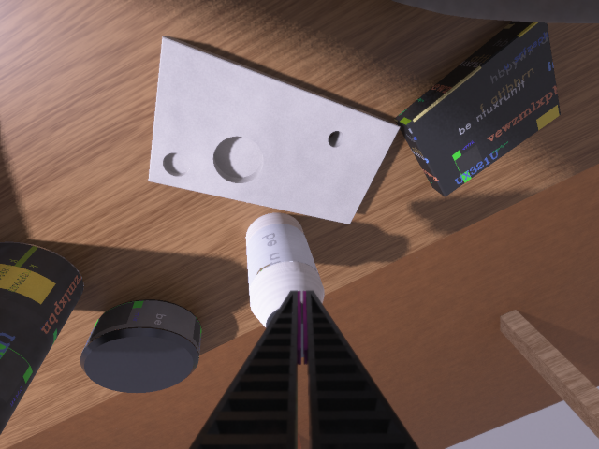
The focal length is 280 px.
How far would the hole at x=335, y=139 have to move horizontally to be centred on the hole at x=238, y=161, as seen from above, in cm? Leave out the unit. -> 5.9
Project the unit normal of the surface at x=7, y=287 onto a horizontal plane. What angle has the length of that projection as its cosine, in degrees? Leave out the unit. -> 0
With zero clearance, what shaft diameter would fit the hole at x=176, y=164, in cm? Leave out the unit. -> 1.4
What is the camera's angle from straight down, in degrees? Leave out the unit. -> 35
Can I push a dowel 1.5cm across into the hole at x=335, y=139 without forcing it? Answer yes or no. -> No.
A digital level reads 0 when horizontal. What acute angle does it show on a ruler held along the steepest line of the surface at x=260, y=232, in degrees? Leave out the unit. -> 89
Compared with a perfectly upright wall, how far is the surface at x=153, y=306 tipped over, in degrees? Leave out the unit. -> 0
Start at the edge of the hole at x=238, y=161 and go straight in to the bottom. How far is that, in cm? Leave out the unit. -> 0.9
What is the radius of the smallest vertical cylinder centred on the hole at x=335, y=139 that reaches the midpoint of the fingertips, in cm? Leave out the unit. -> 5.3
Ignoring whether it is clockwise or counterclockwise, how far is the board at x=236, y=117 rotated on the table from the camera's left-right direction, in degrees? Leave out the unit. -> 20
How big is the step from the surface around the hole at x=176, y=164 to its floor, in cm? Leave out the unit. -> 0.4
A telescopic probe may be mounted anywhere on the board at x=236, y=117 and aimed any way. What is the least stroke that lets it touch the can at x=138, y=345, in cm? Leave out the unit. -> 11.2
